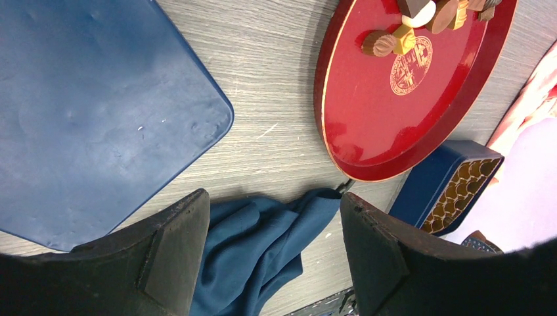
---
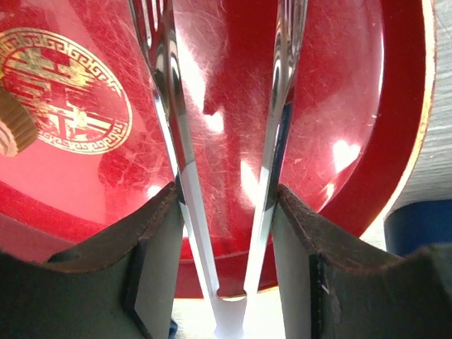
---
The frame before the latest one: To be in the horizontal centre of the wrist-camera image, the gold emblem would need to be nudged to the left.
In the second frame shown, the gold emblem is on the left.
